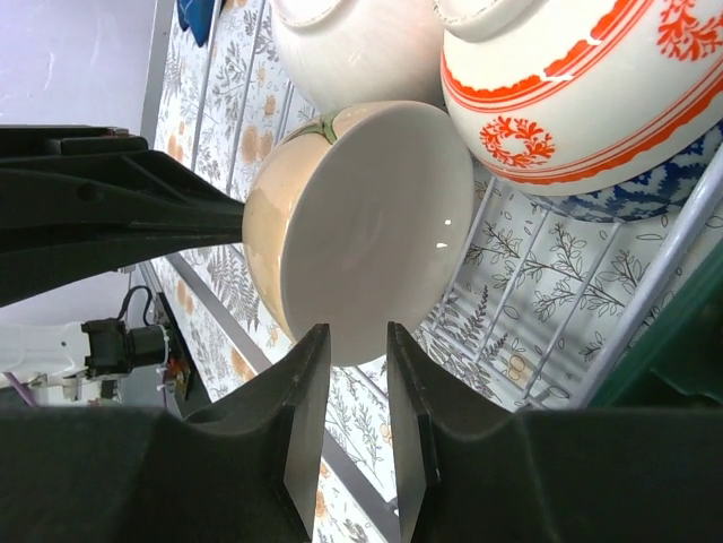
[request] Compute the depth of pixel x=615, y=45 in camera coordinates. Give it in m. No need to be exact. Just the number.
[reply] 0.11
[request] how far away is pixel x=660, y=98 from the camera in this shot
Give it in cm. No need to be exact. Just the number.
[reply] 12
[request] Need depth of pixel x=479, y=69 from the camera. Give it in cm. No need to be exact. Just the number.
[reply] 14
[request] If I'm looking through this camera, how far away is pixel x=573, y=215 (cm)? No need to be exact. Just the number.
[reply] 18
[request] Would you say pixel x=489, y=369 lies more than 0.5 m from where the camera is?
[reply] No
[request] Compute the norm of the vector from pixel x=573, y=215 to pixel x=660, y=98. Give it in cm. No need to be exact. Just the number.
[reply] 7
